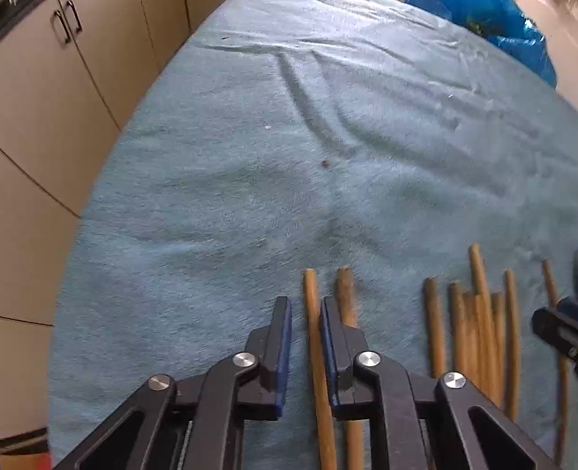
**Question:** Give the depth of pixel (456,207) relative to the camera. (Unit: cm)
**Answer:** Maybe 15.7 centimetres.

**Question:** Give the depth of pixel (474,48) relative to the camera. (Unit: cm)
**Answer:** Maybe 25.3 centimetres.

**Question:** Give the depth of pixel (253,76) relative to the camera. (Unit: cm)
**Answer:** Maybe 17.8 centimetres.

